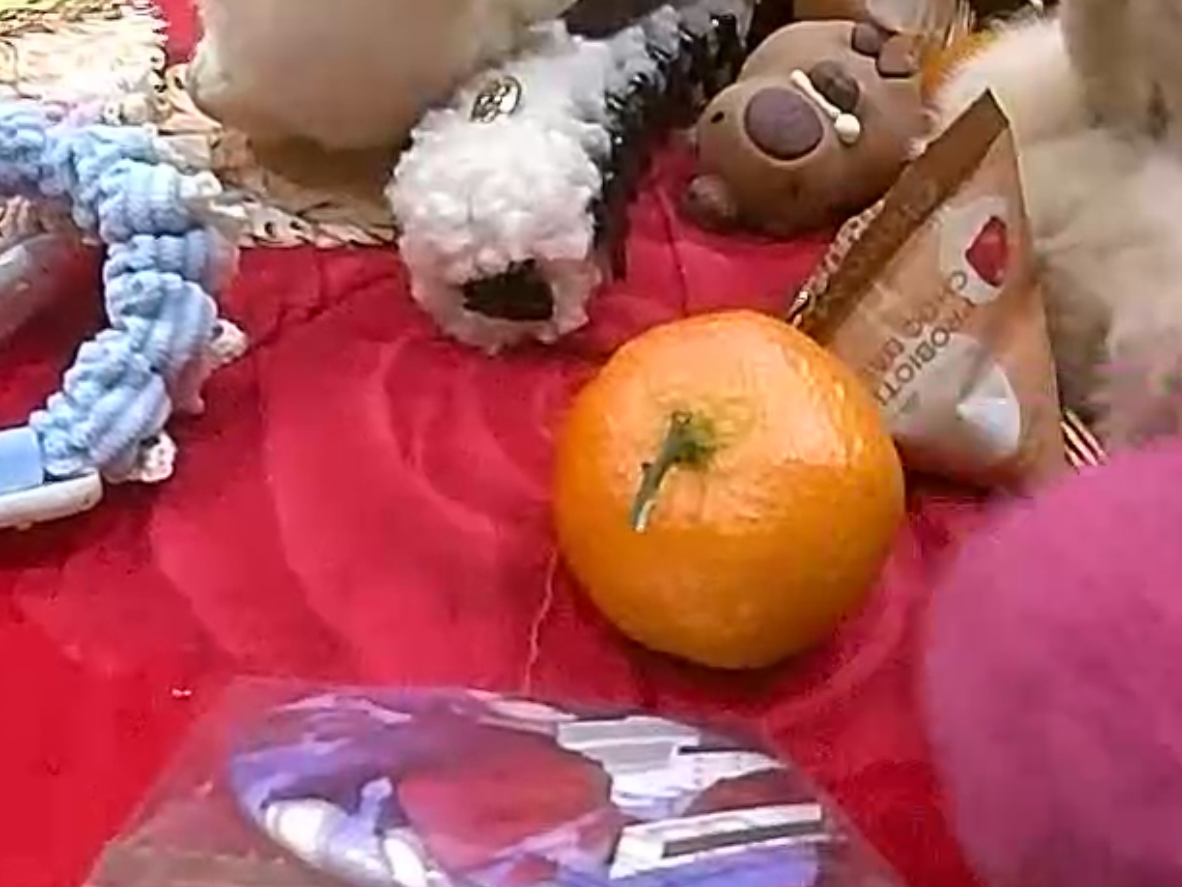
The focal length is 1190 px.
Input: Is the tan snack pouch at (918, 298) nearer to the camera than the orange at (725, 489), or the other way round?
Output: orange
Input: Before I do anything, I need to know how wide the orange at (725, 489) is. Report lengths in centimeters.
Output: 3.7
